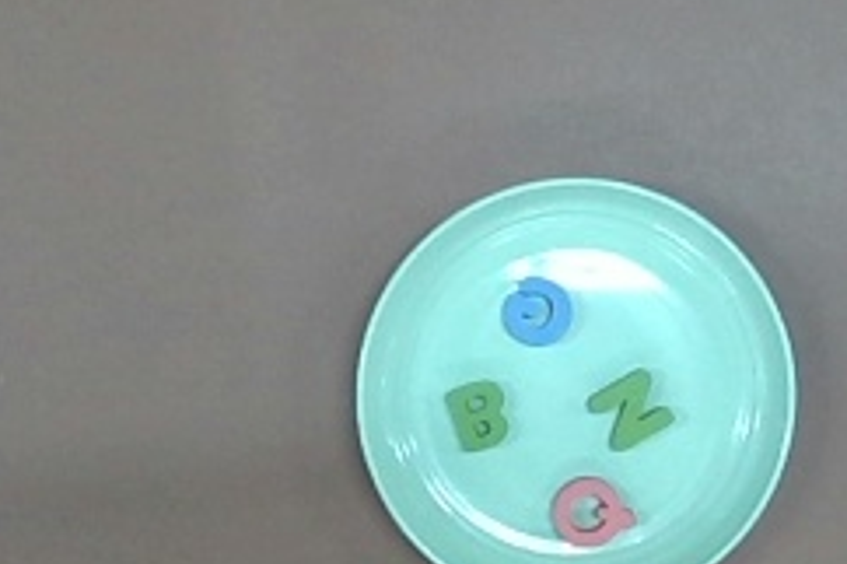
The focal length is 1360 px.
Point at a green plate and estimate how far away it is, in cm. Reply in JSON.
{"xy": [579, 390], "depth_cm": 63.3}
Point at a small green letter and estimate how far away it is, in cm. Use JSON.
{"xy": [477, 408], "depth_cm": 63.4}
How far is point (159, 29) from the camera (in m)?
0.632
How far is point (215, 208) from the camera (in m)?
0.637
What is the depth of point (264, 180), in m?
0.636
